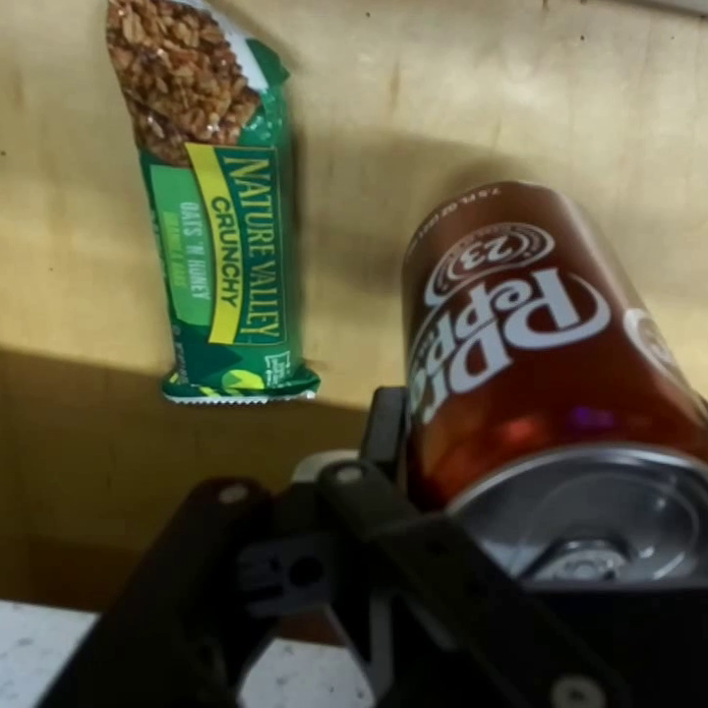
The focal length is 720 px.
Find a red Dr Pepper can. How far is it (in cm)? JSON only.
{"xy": [569, 455], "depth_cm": 11.6}
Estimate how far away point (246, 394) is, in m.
0.250
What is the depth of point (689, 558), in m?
0.127
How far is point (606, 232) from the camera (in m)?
0.231
